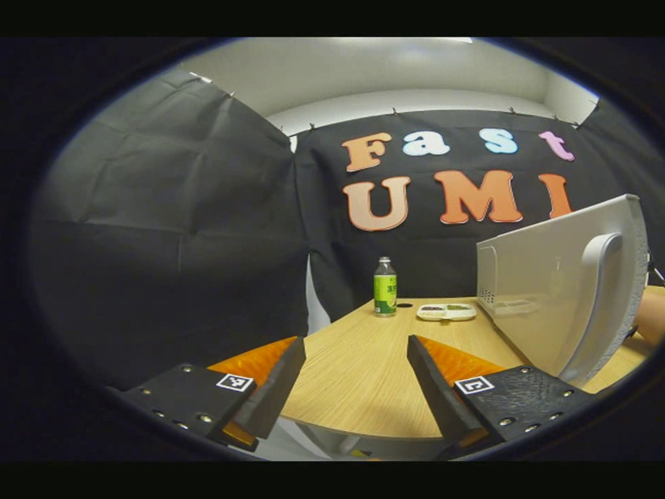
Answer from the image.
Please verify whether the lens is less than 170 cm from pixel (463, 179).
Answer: Yes.
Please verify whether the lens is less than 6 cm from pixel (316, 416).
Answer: No.
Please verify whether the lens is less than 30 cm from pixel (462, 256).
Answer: No.
